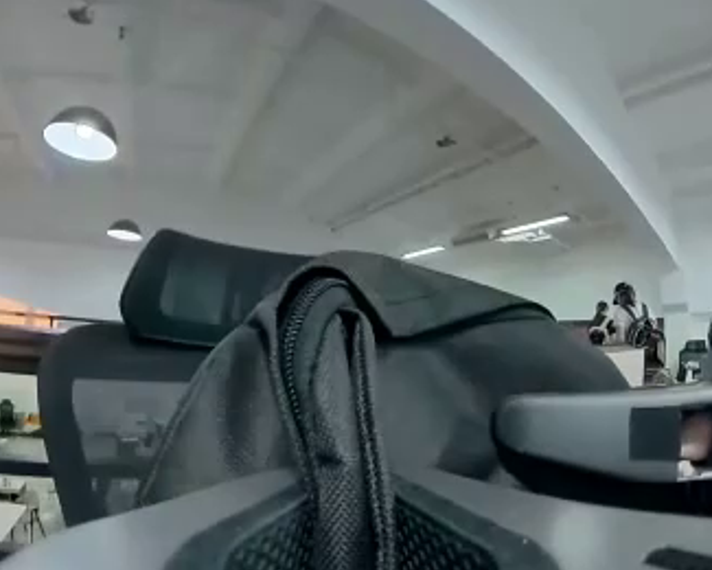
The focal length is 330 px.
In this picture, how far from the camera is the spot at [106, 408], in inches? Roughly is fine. Roughly 12 in
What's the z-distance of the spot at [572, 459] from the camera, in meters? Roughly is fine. Roughly 0.09 m
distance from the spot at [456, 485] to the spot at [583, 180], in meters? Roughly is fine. Roughly 2.62 m
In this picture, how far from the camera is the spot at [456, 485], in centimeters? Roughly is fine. Roughly 8 cm
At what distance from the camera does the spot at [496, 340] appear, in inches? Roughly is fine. Roughly 6 in
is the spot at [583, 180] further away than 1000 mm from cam Yes
